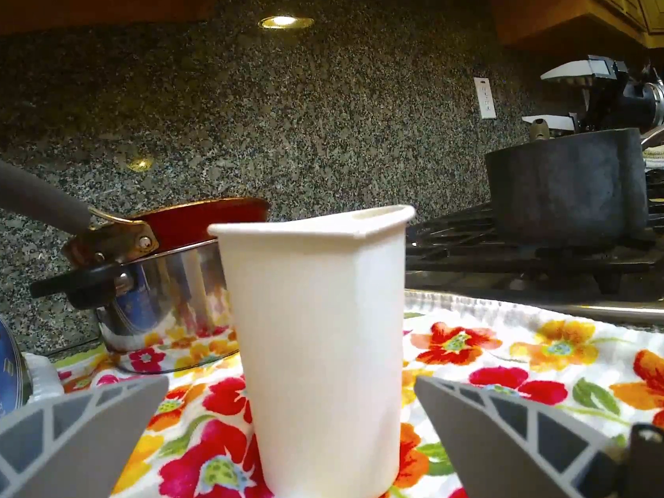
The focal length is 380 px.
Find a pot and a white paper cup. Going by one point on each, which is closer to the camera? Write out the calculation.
Pot: pixel (571, 191), depth ≈ 29.1 cm
White paper cup: pixel (316, 286), depth ≈ 11.0 cm
Comparison: 11.0 < 29.1
Answer: white paper cup
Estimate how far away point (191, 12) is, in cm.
55.7
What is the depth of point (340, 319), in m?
0.11
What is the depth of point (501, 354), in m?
0.23
